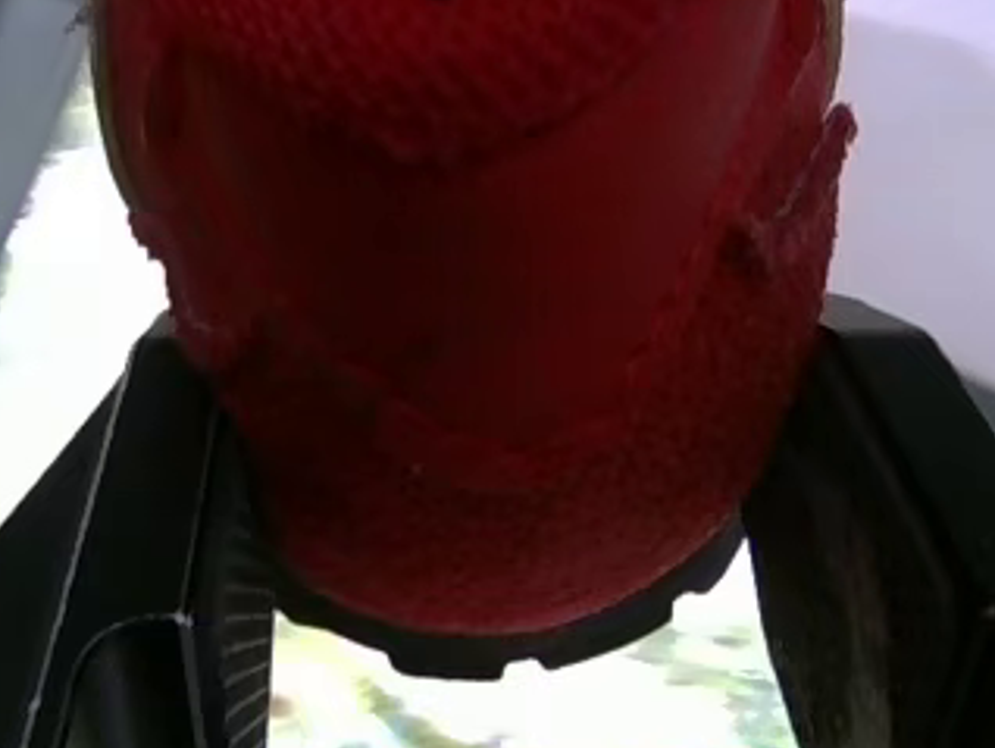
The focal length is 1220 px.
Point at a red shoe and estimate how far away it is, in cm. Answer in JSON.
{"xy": [480, 139], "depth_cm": 6.2}
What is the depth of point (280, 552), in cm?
8.5
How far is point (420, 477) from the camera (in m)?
0.08
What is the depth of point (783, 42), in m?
0.07
